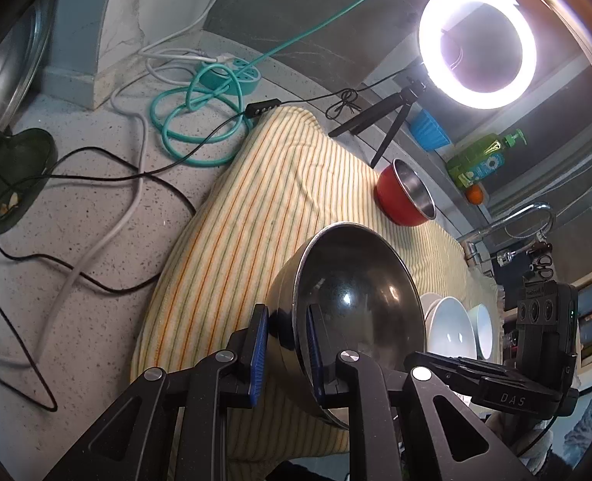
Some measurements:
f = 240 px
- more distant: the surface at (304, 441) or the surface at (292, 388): the surface at (304, 441)
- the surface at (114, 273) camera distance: 0.155 meters
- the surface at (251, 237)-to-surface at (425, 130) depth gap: 0.254 meters
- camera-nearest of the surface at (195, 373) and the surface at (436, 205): the surface at (195, 373)
